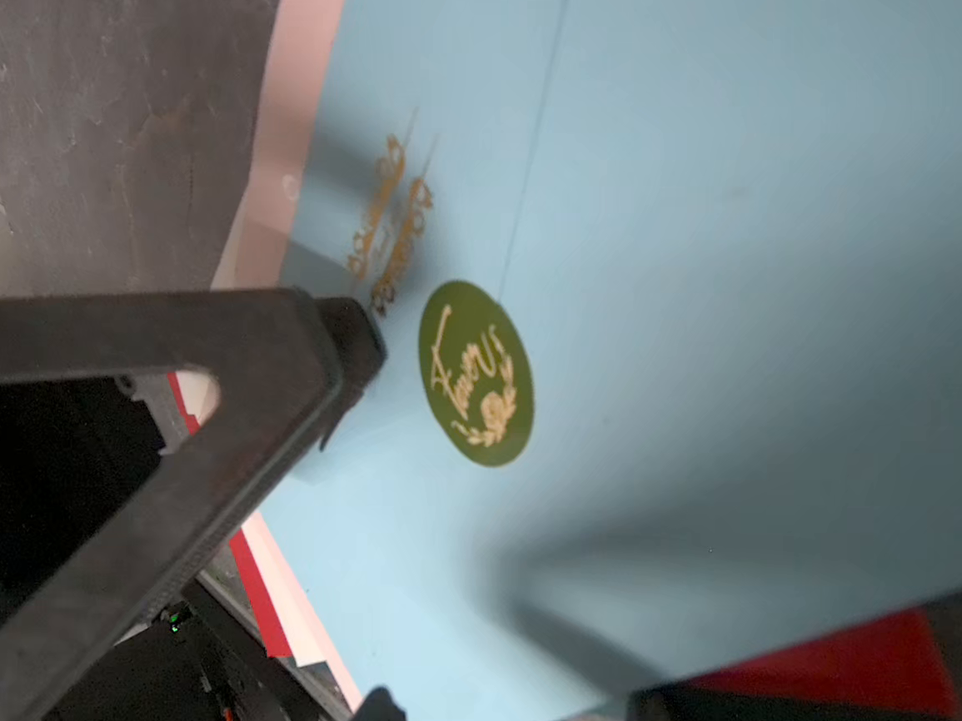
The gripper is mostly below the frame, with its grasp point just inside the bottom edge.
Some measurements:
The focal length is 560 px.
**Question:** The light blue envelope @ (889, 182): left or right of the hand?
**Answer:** right

